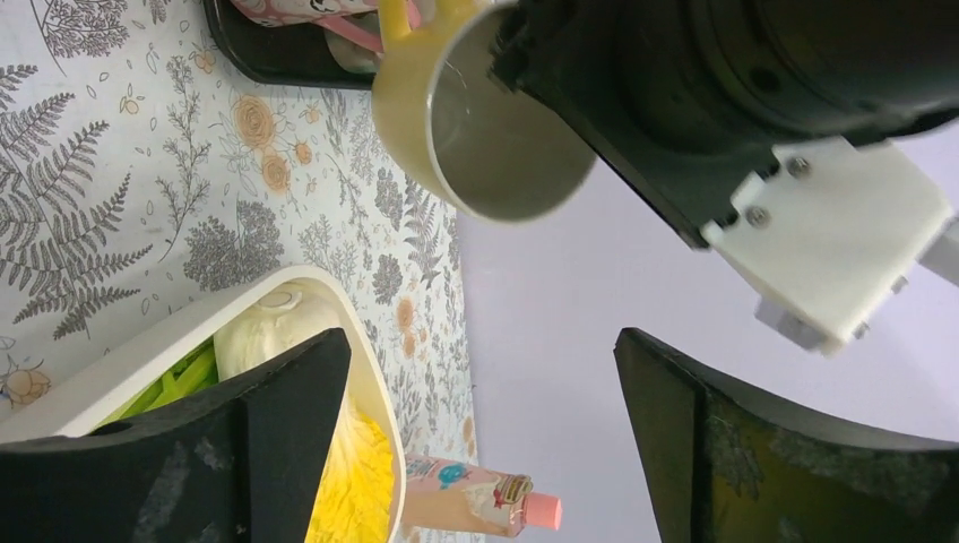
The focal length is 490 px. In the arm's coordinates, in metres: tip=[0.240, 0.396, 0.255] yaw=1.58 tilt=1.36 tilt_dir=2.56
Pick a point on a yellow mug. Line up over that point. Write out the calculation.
Yellow mug: at (481, 144)
Spot straight below the gripper: (23, 328)
Gap right in the picture ≈ 0.055 m
Gap up in the picture ≈ 0.080 m
Picture right, in the arm's axes = (cos(yaw), sin(yaw)) = (cos(1.58), sin(1.58)) = (-0.009, 1.000)
Picture up, in the arm's axes = (-sin(yaw), cos(yaw)) = (-1.000, -0.009)
Move = gap right × picture right + gap up × picture up = 0.055 × (-0.009, 1.000) + 0.080 × (-1.000, -0.009) = (-0.080, 0.054) m
Goal = tip + move = (0.240, 0.396) + (-0.080, 0.054) = (0.160, 0.450) m
Distance to move = √((-0.080)² + 0.054²) = 0.097 m
Lined up already (within 0.02 m)? 0.097 ≥ 0.02, so no
